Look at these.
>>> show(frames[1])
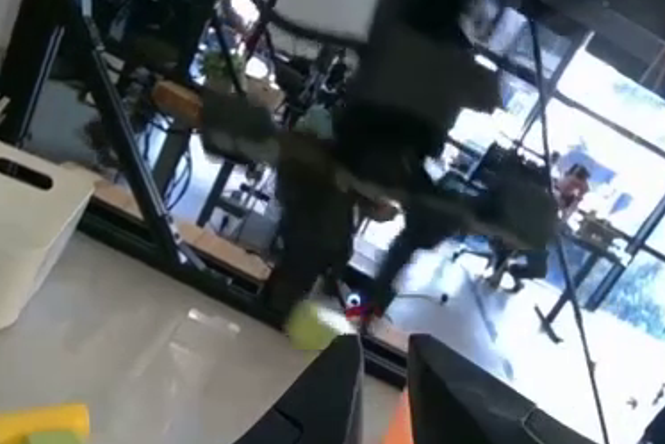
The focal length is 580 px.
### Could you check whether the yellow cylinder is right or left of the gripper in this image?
left

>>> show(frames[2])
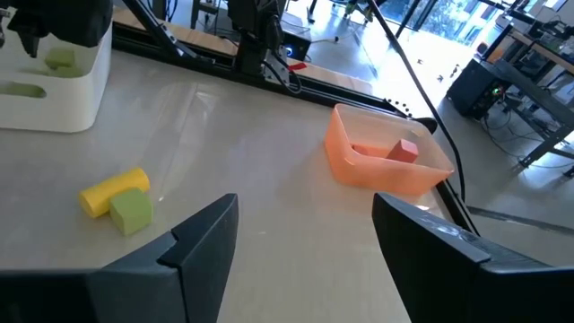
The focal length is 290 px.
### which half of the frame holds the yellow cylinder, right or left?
left

